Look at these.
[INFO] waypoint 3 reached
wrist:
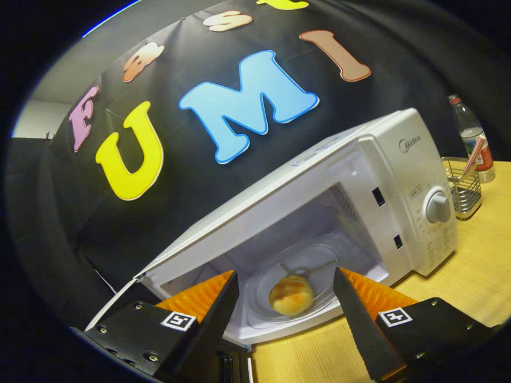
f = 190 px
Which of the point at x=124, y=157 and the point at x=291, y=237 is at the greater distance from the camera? point at x=124, y=157
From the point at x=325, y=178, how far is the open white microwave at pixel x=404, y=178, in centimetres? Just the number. 7.5
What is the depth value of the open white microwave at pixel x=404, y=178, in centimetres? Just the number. 13.5
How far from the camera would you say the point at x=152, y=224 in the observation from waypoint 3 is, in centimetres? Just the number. 56.2
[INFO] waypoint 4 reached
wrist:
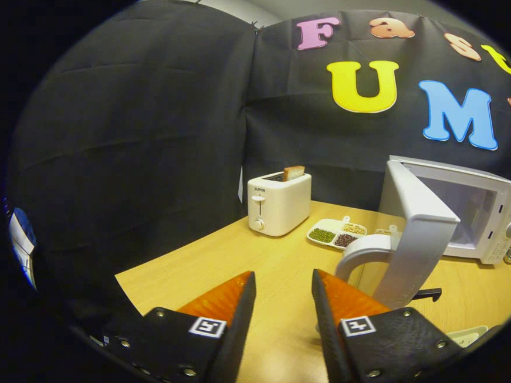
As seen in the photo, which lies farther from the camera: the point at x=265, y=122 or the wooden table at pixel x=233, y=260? point at x=265, y=122
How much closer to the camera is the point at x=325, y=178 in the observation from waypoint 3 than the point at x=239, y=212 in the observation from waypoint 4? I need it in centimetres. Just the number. 82.6
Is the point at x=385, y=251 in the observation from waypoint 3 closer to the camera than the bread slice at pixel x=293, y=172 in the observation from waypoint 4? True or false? True.
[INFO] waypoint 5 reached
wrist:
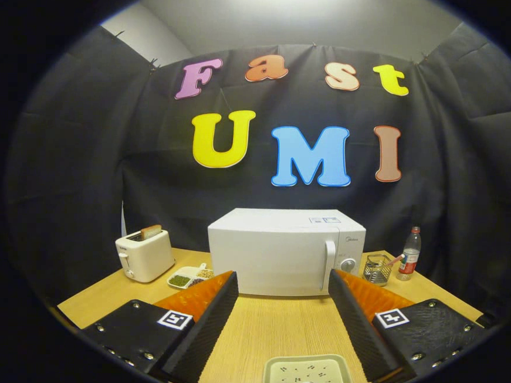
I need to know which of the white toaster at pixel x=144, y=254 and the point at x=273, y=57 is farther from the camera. point at x=273, y=57
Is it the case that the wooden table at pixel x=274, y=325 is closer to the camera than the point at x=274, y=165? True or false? True.
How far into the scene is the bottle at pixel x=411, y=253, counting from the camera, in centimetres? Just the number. 42.5
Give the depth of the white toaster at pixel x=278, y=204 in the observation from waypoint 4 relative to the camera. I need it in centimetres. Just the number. 45.2
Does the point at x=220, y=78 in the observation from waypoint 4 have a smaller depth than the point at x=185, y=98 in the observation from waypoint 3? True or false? False.
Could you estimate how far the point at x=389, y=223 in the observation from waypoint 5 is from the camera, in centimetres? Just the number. 70.7
